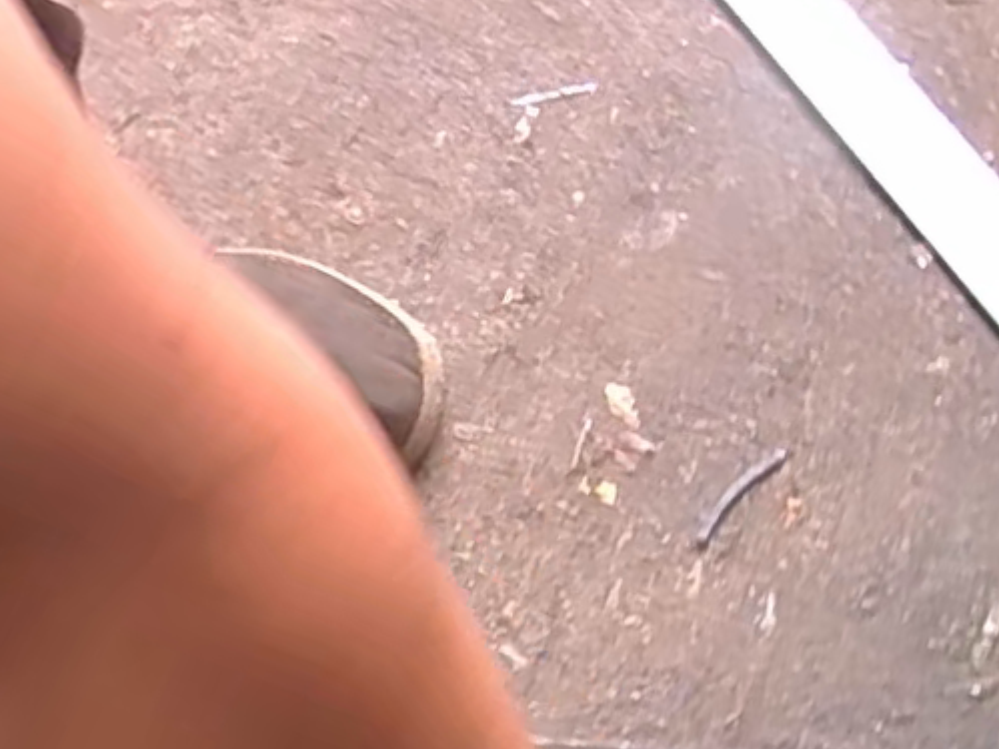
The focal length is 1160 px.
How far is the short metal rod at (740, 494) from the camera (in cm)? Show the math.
Endpoints: (785, 449), (693, 547)
Actual size ≈ 5.9 cm
Size in pixels = sqrt((785 - 693)^2 + (547 - 449)^2) = 134 px
Distance = focal length * actual size / size in pixels = 1160 * 5.9 / 134 = 51.1 cm
